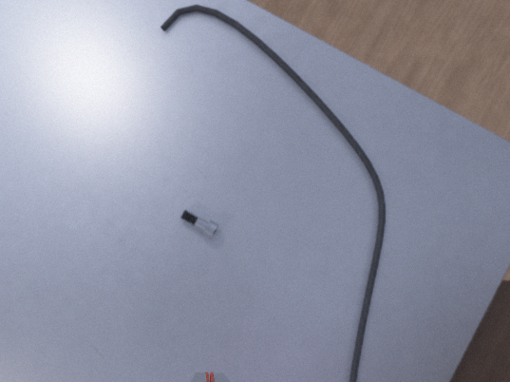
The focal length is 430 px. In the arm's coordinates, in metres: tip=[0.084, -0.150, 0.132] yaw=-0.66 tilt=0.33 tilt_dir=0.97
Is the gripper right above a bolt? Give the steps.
Bolt: at (200, 223)
Going straight down, the gripper lands at: (199, 317)
Offset right in the picture ~ 0.000 m
Offset up in the picture ~ 0.083 m
Picture right, in the arm's axes = (cos(yaw), sin(yaw)) = (cos(-0.66), sin(-0.66)) = (0.790, -0.613)
Picture up, in the arm's axes = (-sin(yaw), cos(yaw)) = (0.613, 0.790)
Move = offset right * picture right + offset up * picture up = 0.000 * (0.790, -0.613) + 0.083 * (0.613, 0.790) = (0.051, 0.066) m
Goal = tip + move = (0.084, -0.150) + (0.051, 0.066) = (0.135, -0.084) m
Length of the move = sqrt(0.051**2 + 0.066**2) = 0.083 m
Lined up (within 0.02 m)? 0.083 >= 0.02, so no
